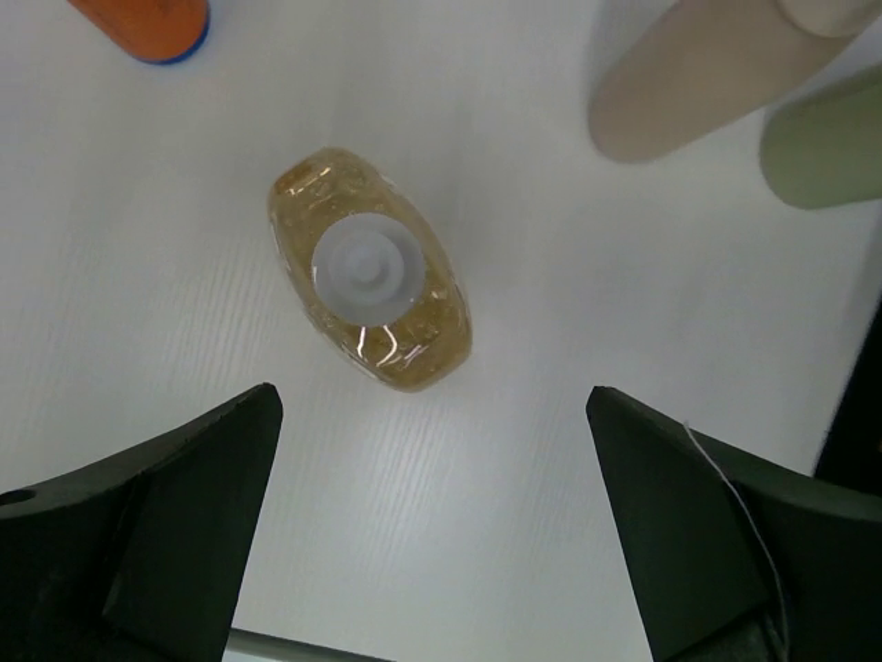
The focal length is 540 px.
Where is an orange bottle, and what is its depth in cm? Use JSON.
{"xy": [157, 31], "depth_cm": 25.6}
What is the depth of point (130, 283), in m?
0.303
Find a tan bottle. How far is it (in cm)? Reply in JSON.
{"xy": [368, 268], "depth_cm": 13.2}
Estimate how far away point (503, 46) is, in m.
0.313
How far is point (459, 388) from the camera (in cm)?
32.7
